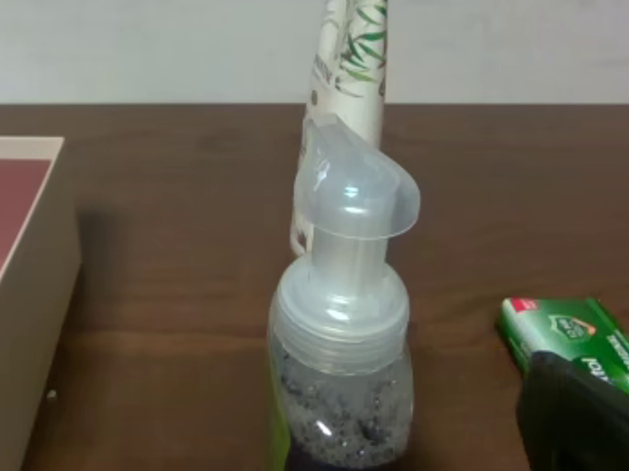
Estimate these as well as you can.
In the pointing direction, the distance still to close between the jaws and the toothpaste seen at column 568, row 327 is 17 cm.
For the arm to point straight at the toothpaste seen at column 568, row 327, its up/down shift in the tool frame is 12 cm down.
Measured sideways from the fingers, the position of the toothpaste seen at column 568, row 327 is 18 cm right.
